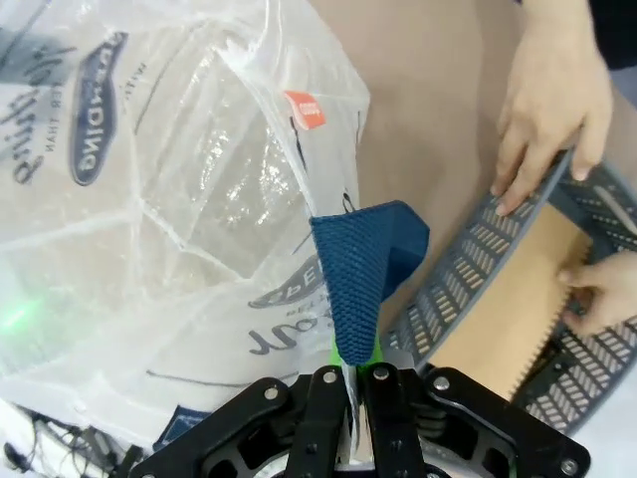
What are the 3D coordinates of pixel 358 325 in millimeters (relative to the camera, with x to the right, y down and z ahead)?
(11, 24, 108)

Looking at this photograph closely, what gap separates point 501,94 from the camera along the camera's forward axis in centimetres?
32.7

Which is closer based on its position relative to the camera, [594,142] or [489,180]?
[594,142]

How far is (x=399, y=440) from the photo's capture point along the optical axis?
0.246 ft

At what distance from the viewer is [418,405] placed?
0.094m

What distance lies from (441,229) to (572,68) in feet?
0.690

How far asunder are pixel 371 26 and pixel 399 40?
0.032 m

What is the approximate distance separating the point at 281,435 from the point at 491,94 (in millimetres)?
368

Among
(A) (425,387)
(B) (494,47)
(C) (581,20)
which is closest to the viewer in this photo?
(A) (425,387)

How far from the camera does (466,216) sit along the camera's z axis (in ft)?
1.169

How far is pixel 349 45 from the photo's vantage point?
327 mm

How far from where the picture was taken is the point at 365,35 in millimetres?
323

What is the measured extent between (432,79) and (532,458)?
1.150 ft

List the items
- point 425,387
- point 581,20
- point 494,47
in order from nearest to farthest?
1. point 425,387
2. point 581,20
3. point 494,47

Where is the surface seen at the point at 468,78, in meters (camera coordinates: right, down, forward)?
(0.150, -0.174, 0.327)

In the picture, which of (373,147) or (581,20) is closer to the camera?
(581,20)

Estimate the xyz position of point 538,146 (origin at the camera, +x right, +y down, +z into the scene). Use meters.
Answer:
(0.154, -0.071, 0.221)

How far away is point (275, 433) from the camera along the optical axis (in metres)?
0.095

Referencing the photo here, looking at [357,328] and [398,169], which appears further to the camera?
[398,169]

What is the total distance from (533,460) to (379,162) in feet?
1.044

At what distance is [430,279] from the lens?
0.345 metres

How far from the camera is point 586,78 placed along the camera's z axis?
18.0 cm
